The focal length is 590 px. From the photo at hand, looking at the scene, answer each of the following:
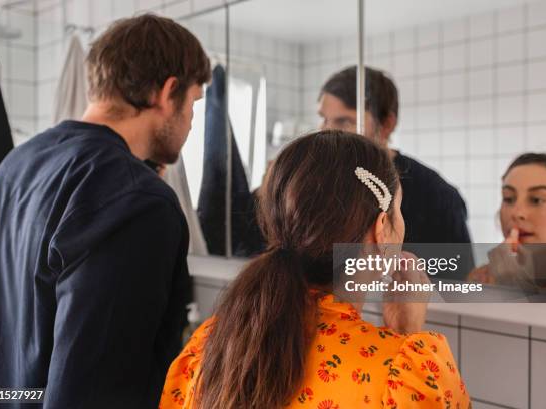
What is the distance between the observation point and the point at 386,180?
75 centimetres

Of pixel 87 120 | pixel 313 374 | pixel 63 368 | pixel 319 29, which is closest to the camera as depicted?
pixel 313 374

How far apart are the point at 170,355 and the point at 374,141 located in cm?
51

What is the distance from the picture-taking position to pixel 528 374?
1021 millimetres

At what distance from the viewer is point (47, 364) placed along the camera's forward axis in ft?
3.19

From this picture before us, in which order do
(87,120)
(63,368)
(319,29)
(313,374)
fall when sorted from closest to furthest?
(313,374) < (63,368) < (87,120) < (319,29)

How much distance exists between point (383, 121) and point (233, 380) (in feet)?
2.02

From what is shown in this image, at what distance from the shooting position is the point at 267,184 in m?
0.78

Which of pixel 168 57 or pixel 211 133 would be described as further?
pixel 211 133

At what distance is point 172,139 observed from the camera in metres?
1.08

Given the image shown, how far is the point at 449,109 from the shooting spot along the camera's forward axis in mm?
1145

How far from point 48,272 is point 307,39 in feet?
2.32

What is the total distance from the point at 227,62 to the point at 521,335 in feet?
2.85

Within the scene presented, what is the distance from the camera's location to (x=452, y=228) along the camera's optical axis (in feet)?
3.32

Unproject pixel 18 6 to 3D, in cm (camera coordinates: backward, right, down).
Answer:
(-211, -90, -70)

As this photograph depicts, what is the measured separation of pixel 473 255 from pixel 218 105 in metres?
0.69

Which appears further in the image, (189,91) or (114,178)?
(189,91)

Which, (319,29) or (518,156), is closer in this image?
(518,156)

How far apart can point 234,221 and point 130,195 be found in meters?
0.50

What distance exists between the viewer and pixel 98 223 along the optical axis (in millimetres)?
885

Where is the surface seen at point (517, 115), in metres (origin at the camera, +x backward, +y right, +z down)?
(-1.02, 0.42, -0.15)

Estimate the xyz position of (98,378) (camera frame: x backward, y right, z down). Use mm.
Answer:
(-893, -262, 262)

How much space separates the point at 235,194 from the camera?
1.37 m
